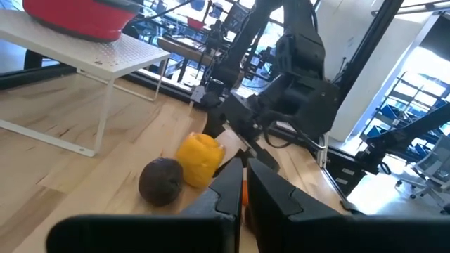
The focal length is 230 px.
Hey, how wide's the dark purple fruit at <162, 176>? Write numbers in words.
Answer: Fifty-three millimetres.
